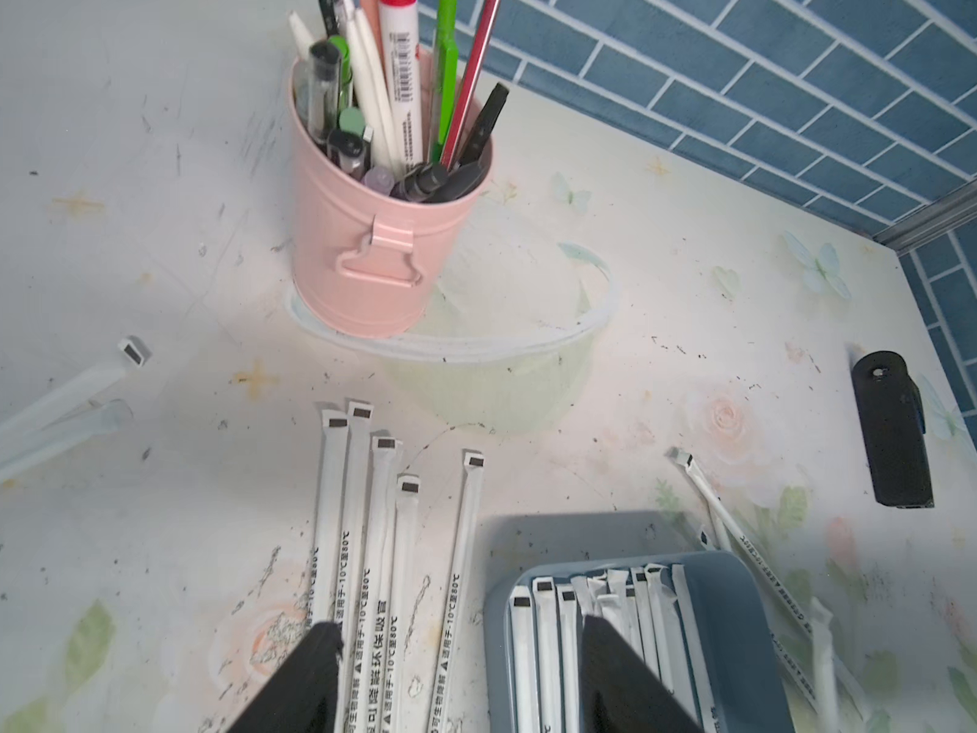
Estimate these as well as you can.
(1) Measure longest side of the blue-and-black stapler at (x=890, y=431). (in centimeters) Don't use digits.
Solution: sixteen centimetres
(2) Quick one: depth of the blue-and-black stapler at (x=890, y=431)? (in centimeters) Don't use digits.
Solution: forty-three centimetres
